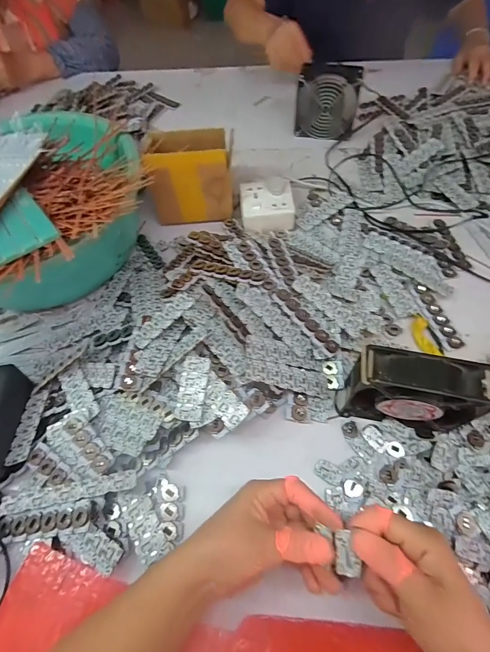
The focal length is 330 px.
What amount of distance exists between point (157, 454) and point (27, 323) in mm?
298

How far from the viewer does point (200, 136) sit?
0.528 metres

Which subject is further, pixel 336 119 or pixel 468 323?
pixel 336 119

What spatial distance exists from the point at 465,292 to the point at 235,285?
33.5 cm

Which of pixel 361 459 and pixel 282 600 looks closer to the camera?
pixel 282 600

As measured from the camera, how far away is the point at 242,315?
0.422 meters

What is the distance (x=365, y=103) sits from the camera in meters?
0.749

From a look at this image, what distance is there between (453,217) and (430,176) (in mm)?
85

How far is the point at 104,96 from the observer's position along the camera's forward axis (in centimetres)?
80.5

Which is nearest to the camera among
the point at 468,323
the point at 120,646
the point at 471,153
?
the point at 120,646

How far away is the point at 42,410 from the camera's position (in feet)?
1.372

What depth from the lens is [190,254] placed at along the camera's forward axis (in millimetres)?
530

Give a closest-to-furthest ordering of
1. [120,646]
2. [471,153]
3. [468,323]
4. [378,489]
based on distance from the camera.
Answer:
[120,646], [378,489], [468,323], [471,153]

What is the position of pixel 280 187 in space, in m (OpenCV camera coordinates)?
(0.061, -0.239, 0.573)

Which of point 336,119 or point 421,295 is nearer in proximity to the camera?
point 421,295

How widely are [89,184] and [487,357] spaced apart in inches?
22.20

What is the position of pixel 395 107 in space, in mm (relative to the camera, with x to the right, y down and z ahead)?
(329, -479, 732)

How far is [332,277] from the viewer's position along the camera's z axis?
0.491 m

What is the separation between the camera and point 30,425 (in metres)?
0.405

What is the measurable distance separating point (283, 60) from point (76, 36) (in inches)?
25.04

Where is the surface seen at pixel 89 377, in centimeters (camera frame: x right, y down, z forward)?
(-19.3, 6.4, 41.5)

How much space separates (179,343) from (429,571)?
312 mm

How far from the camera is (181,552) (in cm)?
28.5
